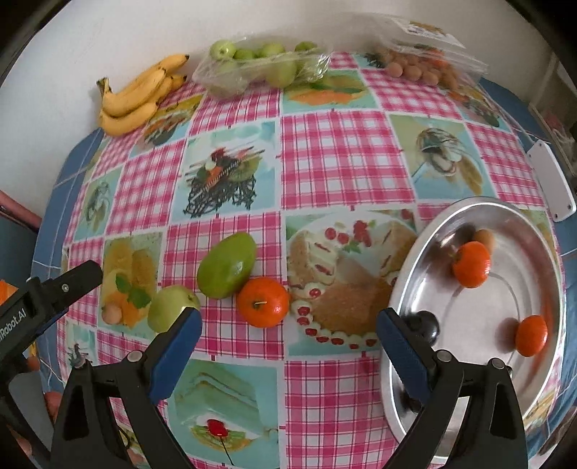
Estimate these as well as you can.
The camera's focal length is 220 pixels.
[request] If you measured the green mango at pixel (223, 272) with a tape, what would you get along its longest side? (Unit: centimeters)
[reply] 5.6 centimeters
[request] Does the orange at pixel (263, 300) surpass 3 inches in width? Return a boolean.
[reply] false
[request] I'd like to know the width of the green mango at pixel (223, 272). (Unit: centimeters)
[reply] 3.6 centimeters
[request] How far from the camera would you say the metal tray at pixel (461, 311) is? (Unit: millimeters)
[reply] 139 millimeters
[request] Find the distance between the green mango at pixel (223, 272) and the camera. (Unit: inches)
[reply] 6.0 inches
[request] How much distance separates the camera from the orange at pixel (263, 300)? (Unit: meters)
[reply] 0.144 meters
